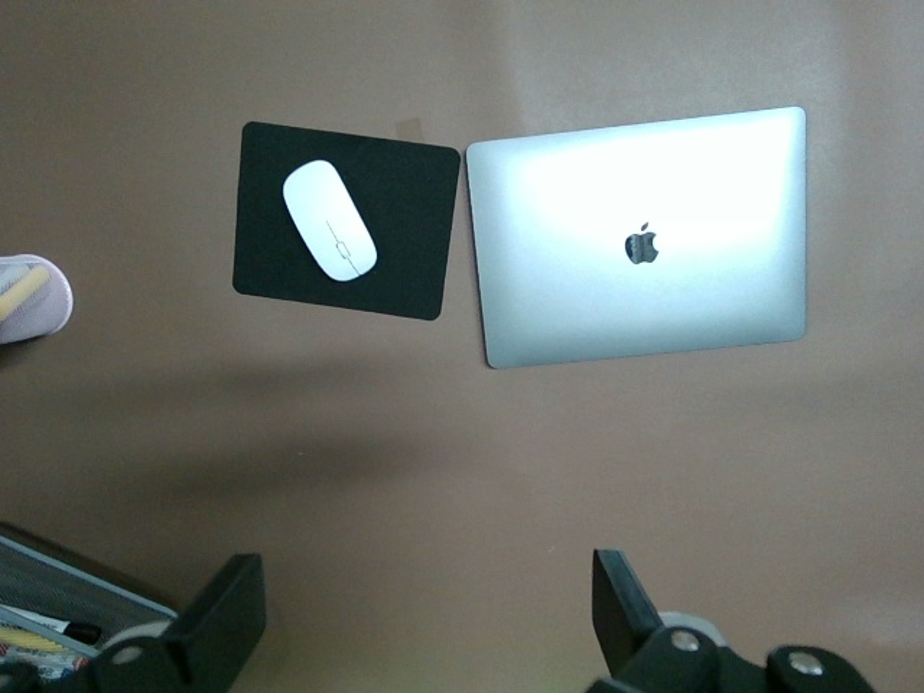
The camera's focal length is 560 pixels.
The laptop measures 8.3 inches across.
Based on the photo, the length of the laptop is estimated at 12.0 inches.
